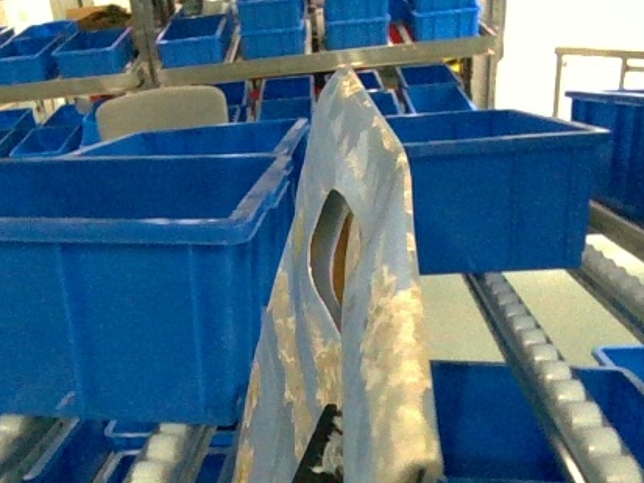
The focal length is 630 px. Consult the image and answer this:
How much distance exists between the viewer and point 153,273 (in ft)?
1.440

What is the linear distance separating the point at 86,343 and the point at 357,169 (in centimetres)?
40.3

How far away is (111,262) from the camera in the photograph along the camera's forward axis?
17.34 inches

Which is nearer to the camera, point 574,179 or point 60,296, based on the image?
point 60,296

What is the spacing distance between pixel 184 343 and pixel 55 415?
0.434 ft

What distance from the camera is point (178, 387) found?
0.459 m

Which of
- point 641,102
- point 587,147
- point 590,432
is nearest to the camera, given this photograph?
point 590,432

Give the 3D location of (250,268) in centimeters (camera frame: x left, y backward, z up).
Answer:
(5.2, -45.4, -2.0)

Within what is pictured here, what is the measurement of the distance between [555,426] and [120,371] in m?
0.335

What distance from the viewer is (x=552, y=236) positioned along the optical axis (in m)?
0.756

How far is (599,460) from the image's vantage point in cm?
41.8

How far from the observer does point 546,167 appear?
2.394 feet

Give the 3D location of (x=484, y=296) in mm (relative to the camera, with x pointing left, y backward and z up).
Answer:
(-199, -779, -69)

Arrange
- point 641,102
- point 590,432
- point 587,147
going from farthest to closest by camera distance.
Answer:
point 641,102 > point 587,147 > point 590,432

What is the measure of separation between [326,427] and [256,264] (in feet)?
1.303

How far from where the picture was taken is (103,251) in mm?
439

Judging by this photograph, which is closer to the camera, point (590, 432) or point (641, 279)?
point (590, 432)

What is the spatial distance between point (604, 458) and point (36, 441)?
17.14 inches

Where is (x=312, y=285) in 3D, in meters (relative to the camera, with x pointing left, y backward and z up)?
(0.002, -0.132, -0.009)

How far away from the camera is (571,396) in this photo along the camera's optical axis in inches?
19.55

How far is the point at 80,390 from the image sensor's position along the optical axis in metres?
0.468

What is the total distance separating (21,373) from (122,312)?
0.363 feet
